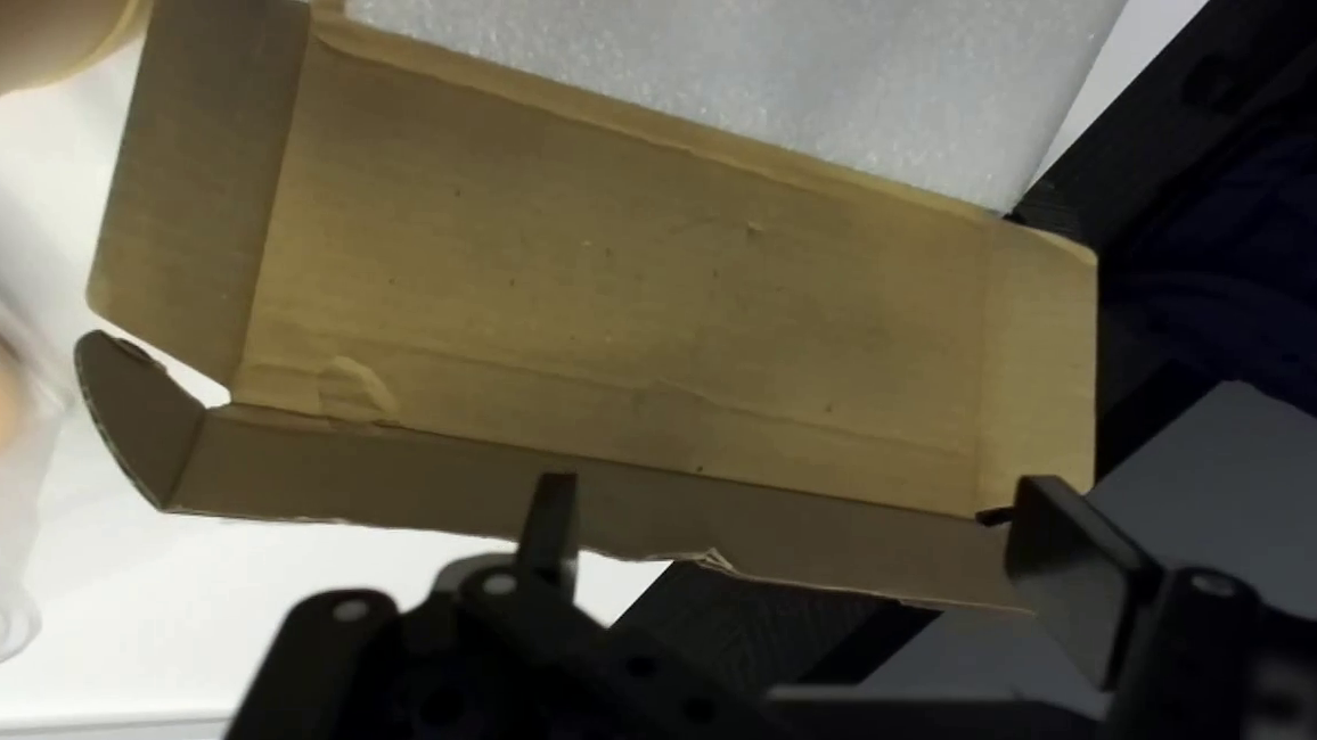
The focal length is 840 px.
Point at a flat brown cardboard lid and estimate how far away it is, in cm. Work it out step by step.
Position in the image: (607, 296)
Edge pixels: (99, 236), (1096, 362)
Size in the image = sqrt((1096 - 99)**2 + (362 - 236)**2) = 1005 px
True size ~ 32.9 cm
Depth = focal length * true size / size in the image = 840 * 32.9 / 1005 = 27.5 cm
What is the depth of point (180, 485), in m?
0.21
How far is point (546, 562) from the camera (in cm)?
12.6
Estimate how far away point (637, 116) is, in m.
0.28
